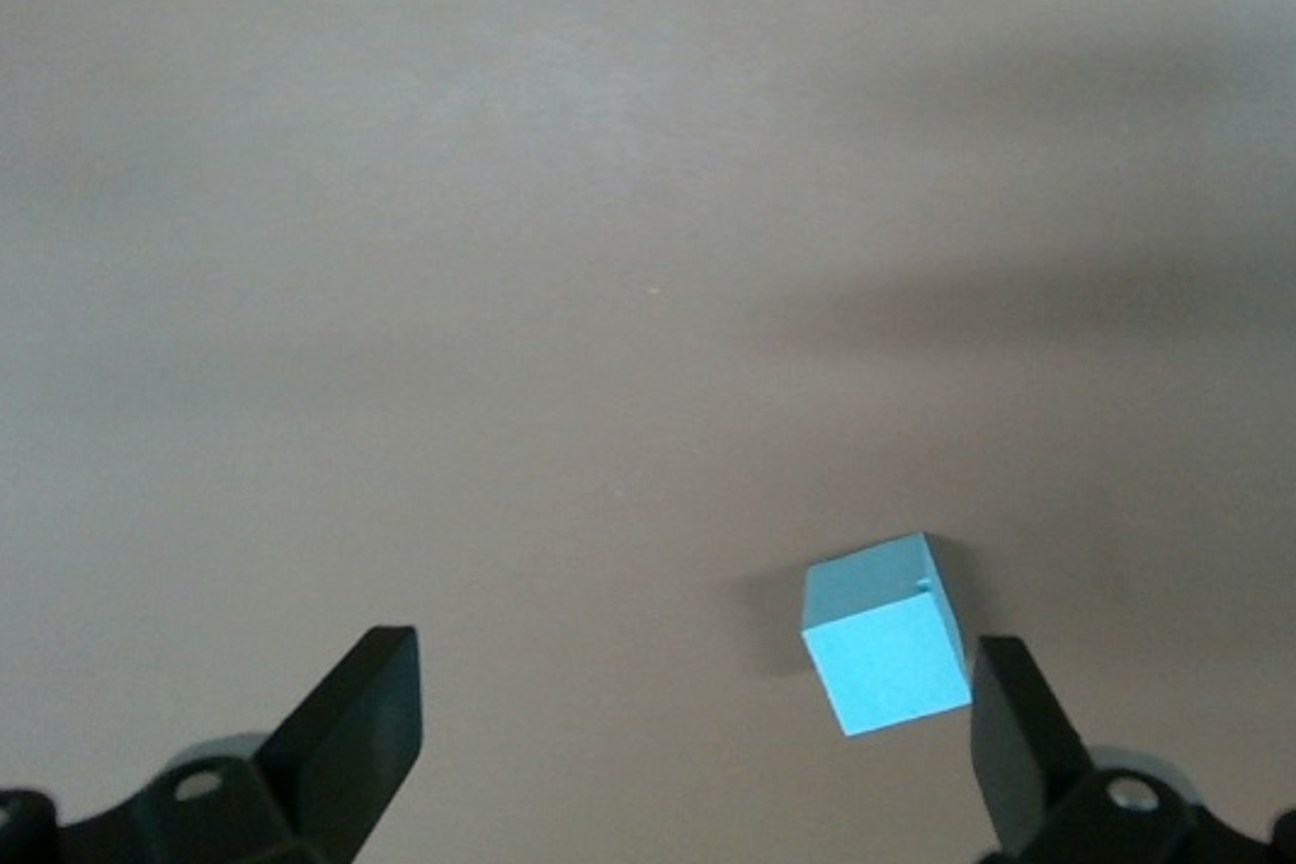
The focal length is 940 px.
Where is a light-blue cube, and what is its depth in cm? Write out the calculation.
Location: (882, 634)
Edges: (854, 554), (910, 720)
Size in the image = √((910 − 854)² + (720 − 554)²) = 175 px
True size ≈ 7.9 cm
Distance from the camera = focal length × true size / size in the image = 940 × 7.9 / 175 = 42.4 cm
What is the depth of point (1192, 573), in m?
0.460
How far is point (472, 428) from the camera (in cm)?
48.0
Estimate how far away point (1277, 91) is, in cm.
40.1
